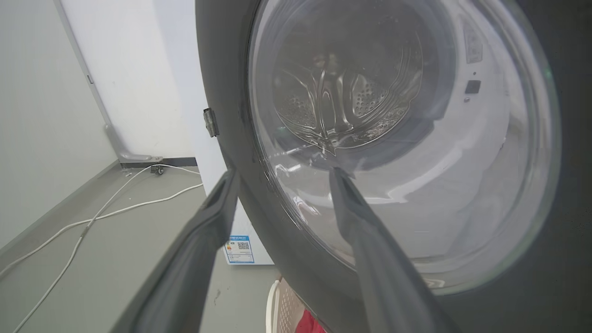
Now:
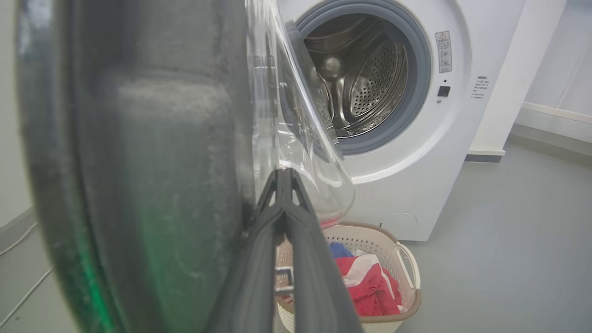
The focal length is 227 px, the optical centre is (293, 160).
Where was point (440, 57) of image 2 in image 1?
[467, 43]
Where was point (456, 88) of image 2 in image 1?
[488, 82]
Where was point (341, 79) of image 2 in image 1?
[340, 77]
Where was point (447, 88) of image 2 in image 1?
[477, 82]
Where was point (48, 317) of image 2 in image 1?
out of view
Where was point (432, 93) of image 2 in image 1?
[459, 90]
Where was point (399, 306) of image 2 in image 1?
out of view
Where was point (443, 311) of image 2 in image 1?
out of view
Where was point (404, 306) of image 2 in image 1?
out of view
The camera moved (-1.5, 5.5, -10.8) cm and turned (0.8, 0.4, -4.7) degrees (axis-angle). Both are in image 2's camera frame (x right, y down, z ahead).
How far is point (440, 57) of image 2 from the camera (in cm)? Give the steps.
In image 1: (467, 43)
Lens distortion: too large to triangulate
Depth by eye ~ 46.2 cm
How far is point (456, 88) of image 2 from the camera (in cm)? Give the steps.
In image 1: (488, 82)
Lens distortion: too large to triangulate
Depth by eye ~ 48.7 cm
